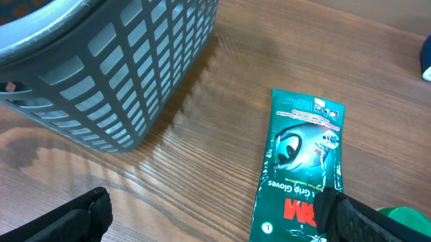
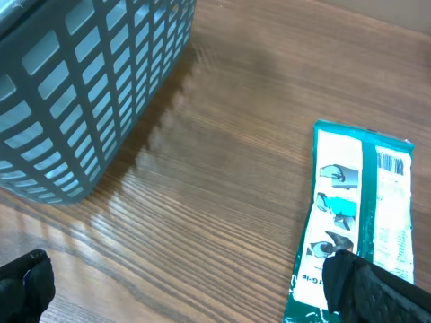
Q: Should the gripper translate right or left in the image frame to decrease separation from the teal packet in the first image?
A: Right
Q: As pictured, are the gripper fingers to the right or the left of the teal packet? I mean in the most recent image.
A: Left
